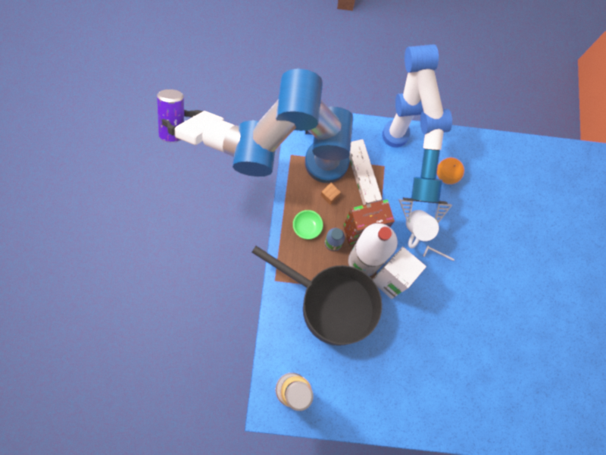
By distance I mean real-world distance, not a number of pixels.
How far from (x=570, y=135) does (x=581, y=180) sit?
94.6cm

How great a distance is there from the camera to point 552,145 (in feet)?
5.370

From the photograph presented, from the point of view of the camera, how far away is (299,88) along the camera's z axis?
1203mm

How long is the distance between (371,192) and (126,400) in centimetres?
125.9

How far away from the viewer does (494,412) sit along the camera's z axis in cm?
142.4

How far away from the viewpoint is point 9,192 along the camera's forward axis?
88.50 inches

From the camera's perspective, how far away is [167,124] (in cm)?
134.5

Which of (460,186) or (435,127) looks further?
(460,186)

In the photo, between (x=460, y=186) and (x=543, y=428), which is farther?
(x=460, y=186)

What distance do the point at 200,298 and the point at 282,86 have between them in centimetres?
117.6

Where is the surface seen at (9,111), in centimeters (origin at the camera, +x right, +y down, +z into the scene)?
(-127.4, -50.4, 234.4)

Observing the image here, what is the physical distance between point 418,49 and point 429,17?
4.760 feet

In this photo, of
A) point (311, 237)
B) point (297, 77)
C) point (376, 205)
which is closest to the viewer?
point (297, 77)

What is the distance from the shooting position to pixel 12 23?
2458mm

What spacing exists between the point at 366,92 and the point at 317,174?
3.422 ft

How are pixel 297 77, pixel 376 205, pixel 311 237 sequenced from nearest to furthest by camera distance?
pixel 297 77 → pixel 376 205 → pixel 311 237

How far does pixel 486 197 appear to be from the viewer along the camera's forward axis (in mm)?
1583

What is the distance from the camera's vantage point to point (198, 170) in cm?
231.1

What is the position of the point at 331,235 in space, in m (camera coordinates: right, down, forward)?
(0.075, 0.021, 1.432)

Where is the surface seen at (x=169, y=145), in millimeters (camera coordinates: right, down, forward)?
(-578, -355, 2335)

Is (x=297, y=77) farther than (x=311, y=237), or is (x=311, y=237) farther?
(x=311, y=237)

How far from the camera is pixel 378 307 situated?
1399mm

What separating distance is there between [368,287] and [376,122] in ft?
1.685
